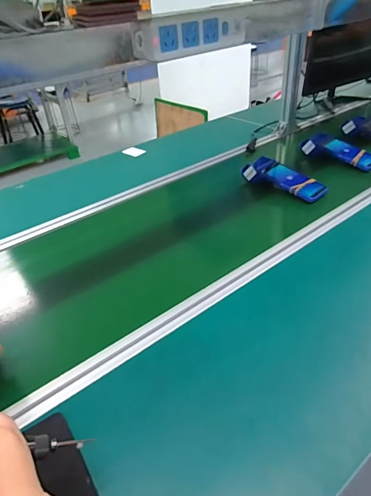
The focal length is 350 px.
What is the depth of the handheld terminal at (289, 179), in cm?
92.6
